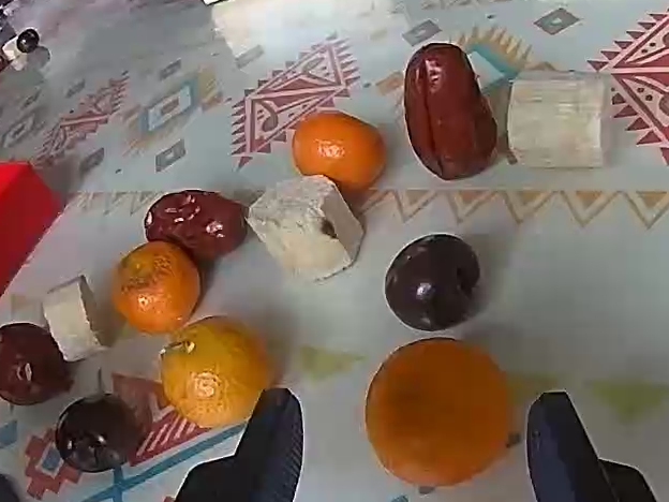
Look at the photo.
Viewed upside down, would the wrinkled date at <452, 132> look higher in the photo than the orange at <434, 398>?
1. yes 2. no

2

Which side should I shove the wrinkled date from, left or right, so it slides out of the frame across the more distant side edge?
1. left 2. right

2

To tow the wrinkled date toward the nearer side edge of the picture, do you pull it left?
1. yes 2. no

2

